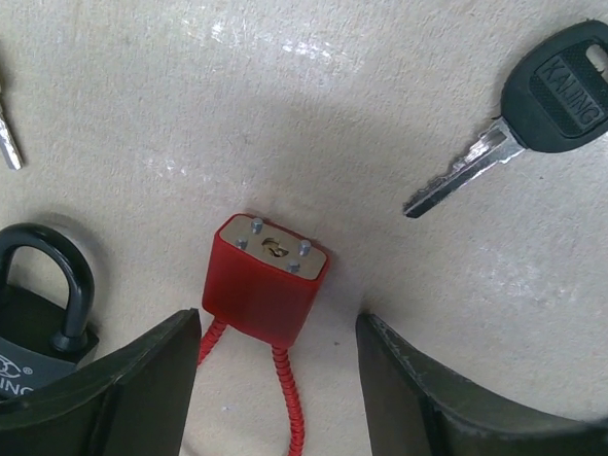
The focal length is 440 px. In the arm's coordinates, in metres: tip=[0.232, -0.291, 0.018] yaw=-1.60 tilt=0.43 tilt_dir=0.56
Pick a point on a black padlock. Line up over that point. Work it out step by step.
Black padlock: pixel (21, 342)
Where the gripper would land: (278, 323)
Error right in the picture ≈ -0.090 m
Error up in the picture ≈ -0.013 m
Picture right, in the arm's axes = (cos(yaw), sin(yaw)) = (cos(-1.60), sin(-1.60)) = (-0.029, -1.000)
Picture up, in the arm's axes = (-sin(yaw), cos(yaw)) = (1.000, -0.029)
Move = error right * picture right + error up * picture up = -0.090 * (-0.029, -1.000) + (-0.013) * (1.000, -0.029) = (-0.010, 0.090) m
Goal = tip + move = (0.232, -0.291) + (-0.010, 0.090) = (0.222, -0.201) m
Distance to move = sqrt((-0.010)^2 + 0.090^2) = 0.091 m
Lined up to begin with (within 0.02 m)? 0.091 >= 0.02, so no
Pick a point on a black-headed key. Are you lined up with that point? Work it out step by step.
Black-headed key: pixel (566, 100)
Where the gripper would land: (278, 323)
Error right in the picture ≈ 0.072 m
Error up in the picture ≈ 0.074 m
Picture right, in the arm's axes = (cos(yaw), sin(yaw)) = (cos(-1.60), sin(-1.60)) = (-0.029, -1.000)
Picture up, in the arm's axes = (-sin(yaw), cos(yaw)) = (1.000, -0.029)
Move = error right * picture right + error up * picture up = 0.072 * (-0.029, -1.000) + 0.074 * (1.000, -0.029) = (0.072, -0.074) m
Goal = tip + move = (0.232, -0.291) + (0.072, -0.074) = (0.304, -0.365) m
Distance to move = sqrt(0.072^2 + (-0.074)^2) = 0.103 m
Lined up (within 0.02 m)? 0.103 >= 0.02, so no
